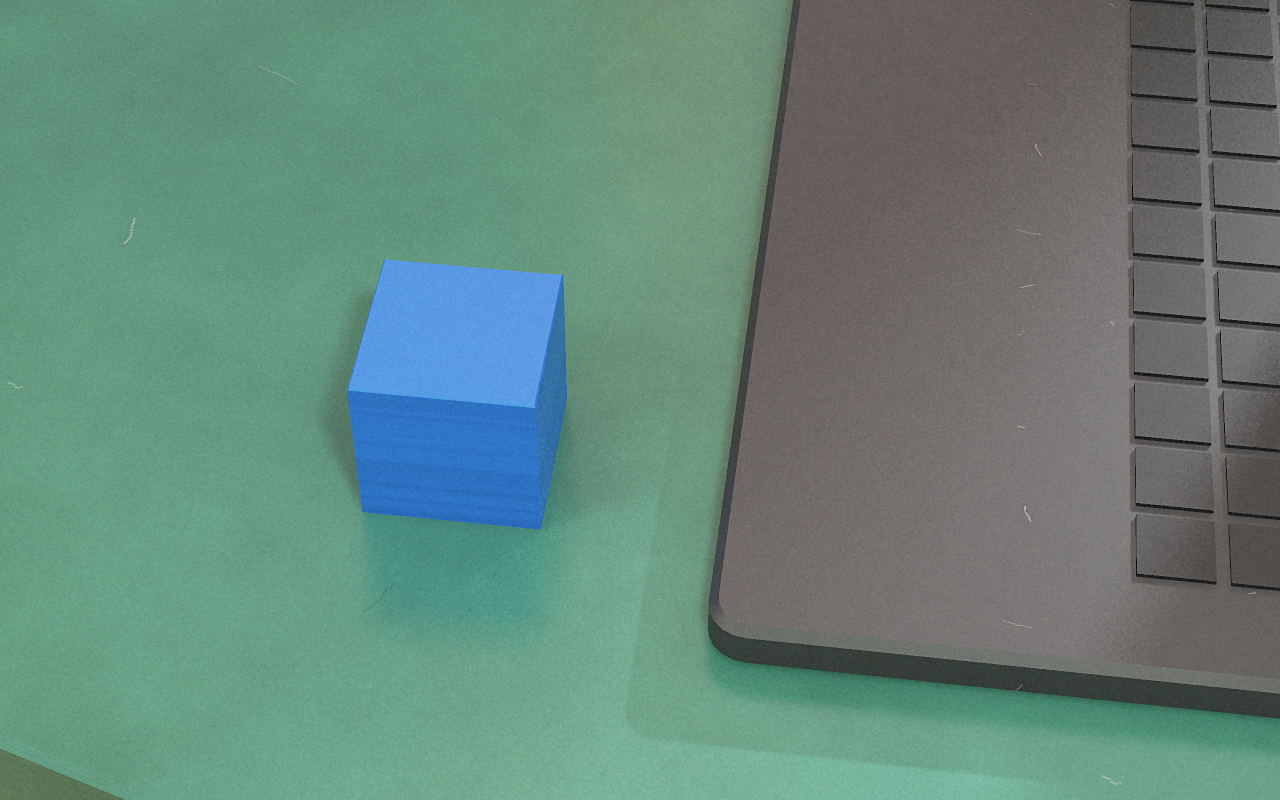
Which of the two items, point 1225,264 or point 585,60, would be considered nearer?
point 1225,264

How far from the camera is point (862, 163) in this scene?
584mm

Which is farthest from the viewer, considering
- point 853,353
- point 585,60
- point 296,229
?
point 585,60

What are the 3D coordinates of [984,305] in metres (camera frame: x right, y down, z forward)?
(0.077, -0.021, 0.551)

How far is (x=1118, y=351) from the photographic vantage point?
1.776 feet

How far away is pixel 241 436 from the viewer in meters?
0.54

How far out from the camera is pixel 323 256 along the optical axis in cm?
57.9

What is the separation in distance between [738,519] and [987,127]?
0.14 meters

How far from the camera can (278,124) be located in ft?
2.01

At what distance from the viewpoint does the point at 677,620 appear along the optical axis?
0.51m

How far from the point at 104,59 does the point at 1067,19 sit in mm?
246

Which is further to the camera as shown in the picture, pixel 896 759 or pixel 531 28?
pixel 531 28

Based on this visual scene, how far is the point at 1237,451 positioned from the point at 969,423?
2.23 inches

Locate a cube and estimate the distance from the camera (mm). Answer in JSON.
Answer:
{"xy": [459, 393], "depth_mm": 496}

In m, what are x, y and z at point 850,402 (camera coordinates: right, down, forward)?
(0.046, 0.001, 0.531)

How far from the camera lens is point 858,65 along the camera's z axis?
60.9cm

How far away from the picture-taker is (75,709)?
1.607ft

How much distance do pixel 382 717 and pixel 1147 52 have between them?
0.865 ft
